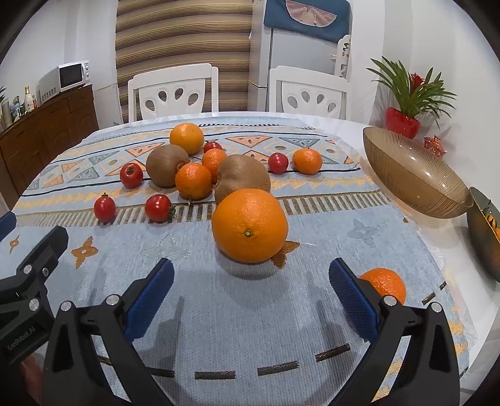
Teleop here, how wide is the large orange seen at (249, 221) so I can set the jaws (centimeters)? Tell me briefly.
The breadth of the large orange seen at (249, 221) is about 5.6 centimeters.

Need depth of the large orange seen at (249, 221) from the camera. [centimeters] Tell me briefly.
The large orange seen at (249, 221) appears at a camera distance of 12.7 centimeters.

